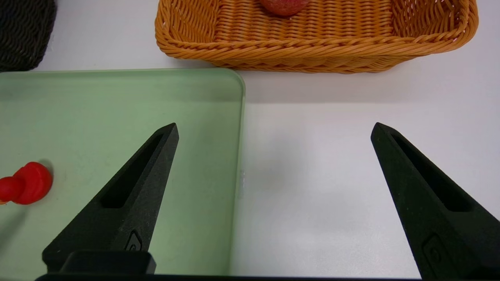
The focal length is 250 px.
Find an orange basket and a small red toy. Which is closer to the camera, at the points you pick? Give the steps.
Orange basket: at (216, 32), depth ≈ 34.1 cm
Small red toy: at (25, 187), depth ≈ 28.7 cm
Comparison: 28.7 < 34.1
Closer to the camera: small red toy
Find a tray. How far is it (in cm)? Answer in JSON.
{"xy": [80, 117], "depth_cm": 33.7}
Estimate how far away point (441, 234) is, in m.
0.069
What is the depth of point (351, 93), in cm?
30.5
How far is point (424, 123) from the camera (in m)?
0.284
